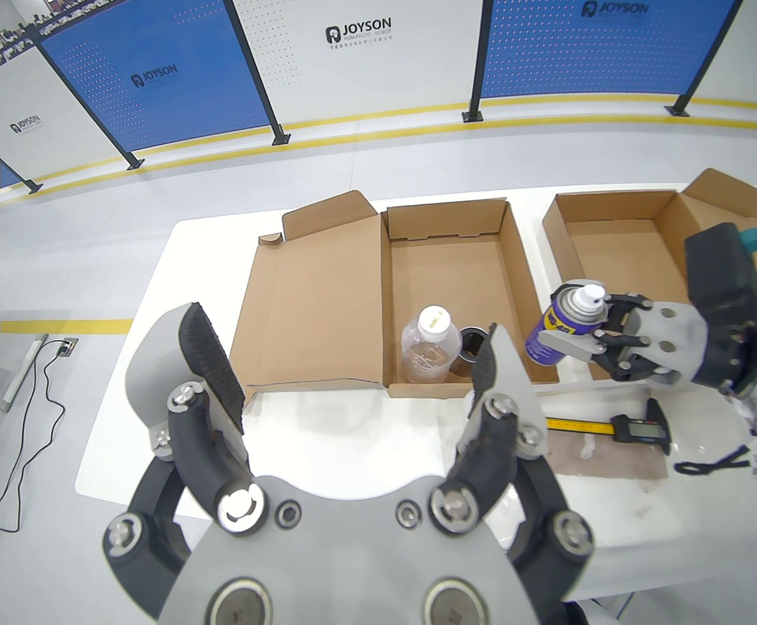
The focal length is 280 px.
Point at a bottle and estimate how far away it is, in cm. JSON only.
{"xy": [432, 341], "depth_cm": 28.4}
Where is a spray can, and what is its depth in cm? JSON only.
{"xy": [579, 309], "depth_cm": 25.1}
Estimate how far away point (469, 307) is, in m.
0.466
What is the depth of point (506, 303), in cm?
45.9
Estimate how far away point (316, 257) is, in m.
0.521
